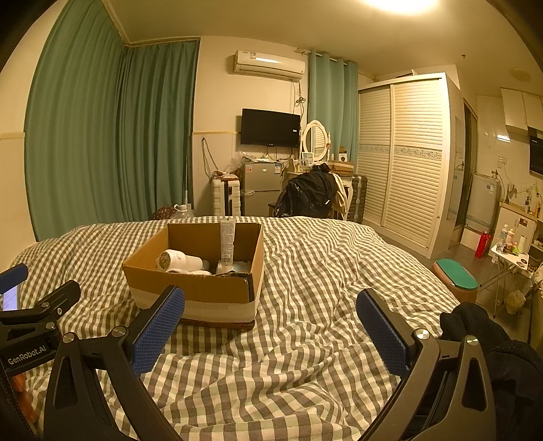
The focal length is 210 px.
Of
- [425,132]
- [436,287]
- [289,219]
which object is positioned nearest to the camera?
[436,287]

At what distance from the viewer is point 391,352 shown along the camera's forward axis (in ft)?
0.211

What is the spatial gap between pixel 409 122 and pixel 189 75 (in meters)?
2.685

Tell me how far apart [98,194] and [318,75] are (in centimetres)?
304.1

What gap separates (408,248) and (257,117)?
2.383 m

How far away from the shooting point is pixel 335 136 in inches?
104.25

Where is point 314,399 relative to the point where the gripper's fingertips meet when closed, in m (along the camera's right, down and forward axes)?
(0.041, 0.131, 0.021)

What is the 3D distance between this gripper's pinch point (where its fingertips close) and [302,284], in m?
0.326

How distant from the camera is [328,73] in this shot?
89.93 inches

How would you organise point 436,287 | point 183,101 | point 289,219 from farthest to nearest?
point 183,101 > point 289,219 > point 436,287

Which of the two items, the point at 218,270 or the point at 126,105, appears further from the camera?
the point at 126,105

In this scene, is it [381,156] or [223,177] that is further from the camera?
[381,156]

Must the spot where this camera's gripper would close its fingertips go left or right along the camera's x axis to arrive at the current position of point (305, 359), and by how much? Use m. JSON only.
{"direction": "right", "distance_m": 0.043}

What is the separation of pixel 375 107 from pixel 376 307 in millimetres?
3150

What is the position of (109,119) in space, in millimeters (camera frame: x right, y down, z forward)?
(-1751, -1170, 1530)

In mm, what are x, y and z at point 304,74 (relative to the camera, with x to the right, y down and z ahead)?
(461, -2111, 2292)

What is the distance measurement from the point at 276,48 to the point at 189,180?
213.8cm

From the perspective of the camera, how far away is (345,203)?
1708mm

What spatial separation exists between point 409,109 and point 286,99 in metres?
1.568

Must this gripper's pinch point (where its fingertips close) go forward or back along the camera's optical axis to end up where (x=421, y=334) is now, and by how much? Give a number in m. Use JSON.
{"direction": "back", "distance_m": 0.071}

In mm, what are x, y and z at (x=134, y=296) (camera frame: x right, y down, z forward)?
(-236, 119, 290)

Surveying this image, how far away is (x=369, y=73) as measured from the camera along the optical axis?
2.545 metres

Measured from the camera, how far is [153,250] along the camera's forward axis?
0.376m

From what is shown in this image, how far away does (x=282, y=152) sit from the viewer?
8.278 ft

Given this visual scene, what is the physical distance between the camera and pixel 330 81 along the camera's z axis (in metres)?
2.339

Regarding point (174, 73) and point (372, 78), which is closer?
point (174, 73)

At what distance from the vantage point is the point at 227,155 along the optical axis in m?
2.335
